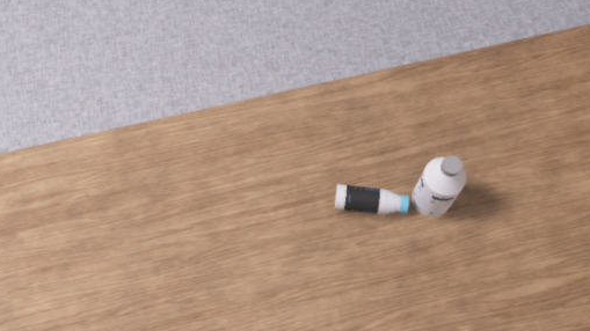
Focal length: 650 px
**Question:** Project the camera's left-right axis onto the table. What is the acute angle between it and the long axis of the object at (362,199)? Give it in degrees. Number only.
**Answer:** 6

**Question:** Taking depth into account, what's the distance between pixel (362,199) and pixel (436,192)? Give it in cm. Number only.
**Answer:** 12.6

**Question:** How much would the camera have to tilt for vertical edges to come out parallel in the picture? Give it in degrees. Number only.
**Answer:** 66

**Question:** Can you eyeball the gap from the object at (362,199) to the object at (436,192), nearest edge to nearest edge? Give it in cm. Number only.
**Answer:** 1.2

